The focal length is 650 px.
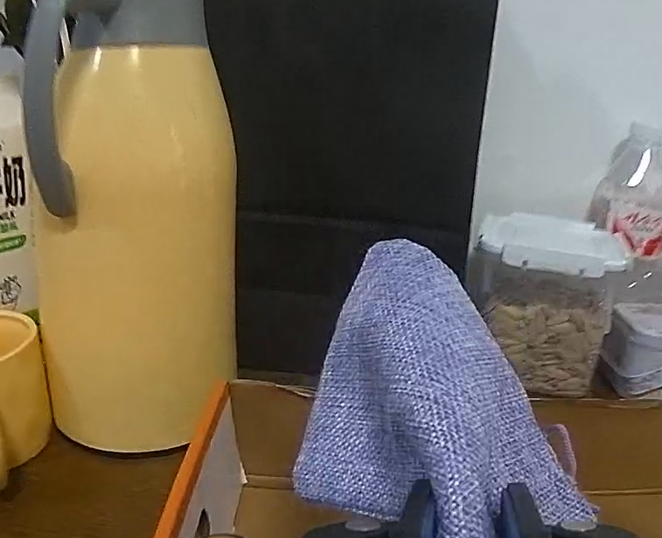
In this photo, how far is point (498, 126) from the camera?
0.57 metres

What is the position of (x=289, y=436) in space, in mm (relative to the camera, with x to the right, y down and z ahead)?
(-26, 93, 363)

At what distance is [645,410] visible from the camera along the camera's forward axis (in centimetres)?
34.7

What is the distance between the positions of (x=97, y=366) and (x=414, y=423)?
29.5 cm

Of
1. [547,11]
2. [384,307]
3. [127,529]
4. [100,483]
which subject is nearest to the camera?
[384,307]

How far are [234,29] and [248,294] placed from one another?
207mm

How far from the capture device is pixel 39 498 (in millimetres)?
353

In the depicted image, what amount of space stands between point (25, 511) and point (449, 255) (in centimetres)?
34.7

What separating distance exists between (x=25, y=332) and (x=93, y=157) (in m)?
0.14

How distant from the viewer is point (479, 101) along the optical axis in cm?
45.4

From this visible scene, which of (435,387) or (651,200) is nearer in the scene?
(435,387)

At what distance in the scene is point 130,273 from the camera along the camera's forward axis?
37.3 centimetres

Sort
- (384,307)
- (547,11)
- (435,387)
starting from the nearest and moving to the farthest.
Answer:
(435,387) < (384,307) < (547,11)

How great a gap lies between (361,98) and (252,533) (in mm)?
307

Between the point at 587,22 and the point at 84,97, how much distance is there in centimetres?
43.3

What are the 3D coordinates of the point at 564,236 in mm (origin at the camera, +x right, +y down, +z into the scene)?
(187, -28, 504)

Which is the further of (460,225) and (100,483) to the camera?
(460,225)

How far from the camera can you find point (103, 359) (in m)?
0.38

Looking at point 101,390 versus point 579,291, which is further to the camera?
point 579,291

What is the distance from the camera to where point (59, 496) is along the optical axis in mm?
356

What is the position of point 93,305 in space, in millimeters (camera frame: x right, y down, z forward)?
(-144, 19, 374)

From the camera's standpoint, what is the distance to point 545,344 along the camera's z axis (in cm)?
48.5

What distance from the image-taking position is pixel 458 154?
468 mm
